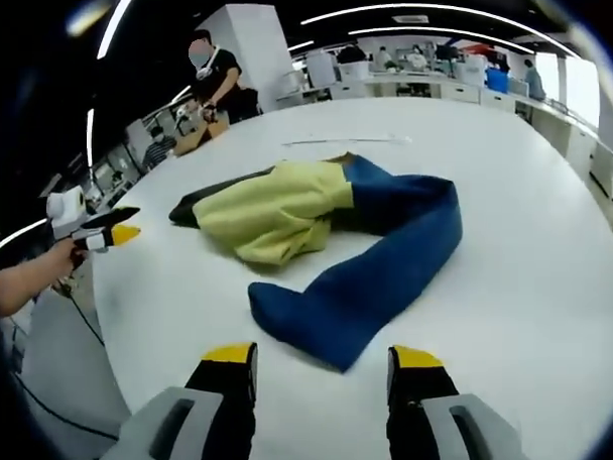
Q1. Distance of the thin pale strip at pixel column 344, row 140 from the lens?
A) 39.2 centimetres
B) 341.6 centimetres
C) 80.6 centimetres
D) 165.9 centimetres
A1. A)

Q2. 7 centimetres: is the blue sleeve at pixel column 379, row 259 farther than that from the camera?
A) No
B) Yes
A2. B)

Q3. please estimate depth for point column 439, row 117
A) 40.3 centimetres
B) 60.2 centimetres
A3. A)

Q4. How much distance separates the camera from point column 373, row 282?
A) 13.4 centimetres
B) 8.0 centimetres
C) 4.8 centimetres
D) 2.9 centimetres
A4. A)

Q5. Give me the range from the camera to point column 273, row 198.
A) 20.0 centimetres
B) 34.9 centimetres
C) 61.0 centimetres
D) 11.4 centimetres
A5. A)

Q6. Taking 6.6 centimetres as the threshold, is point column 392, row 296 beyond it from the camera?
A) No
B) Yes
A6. B)

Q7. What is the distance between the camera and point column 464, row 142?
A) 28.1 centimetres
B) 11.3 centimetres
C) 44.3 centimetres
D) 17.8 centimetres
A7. A)

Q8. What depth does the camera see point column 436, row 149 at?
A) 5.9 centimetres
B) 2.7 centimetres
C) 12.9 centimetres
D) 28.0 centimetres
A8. D)

